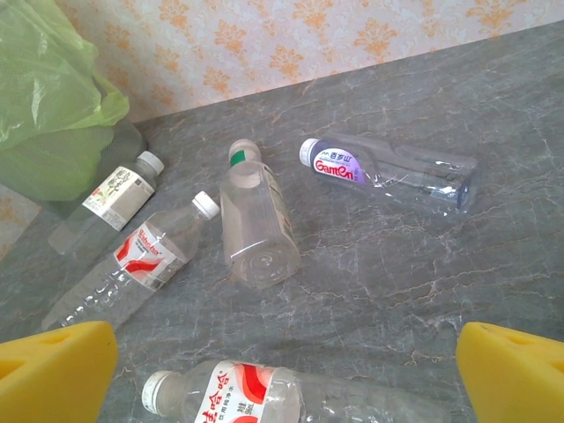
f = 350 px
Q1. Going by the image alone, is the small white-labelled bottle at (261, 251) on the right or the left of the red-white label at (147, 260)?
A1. right

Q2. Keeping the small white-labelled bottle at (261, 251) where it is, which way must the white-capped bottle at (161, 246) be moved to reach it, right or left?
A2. right

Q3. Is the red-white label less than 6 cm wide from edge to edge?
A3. yes

